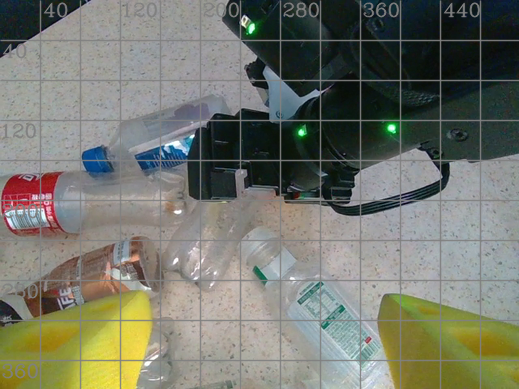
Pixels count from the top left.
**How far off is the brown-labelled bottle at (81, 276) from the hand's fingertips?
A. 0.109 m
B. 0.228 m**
B

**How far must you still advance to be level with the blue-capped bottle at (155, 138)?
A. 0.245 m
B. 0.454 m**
A

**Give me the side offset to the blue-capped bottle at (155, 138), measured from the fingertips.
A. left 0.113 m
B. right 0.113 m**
A

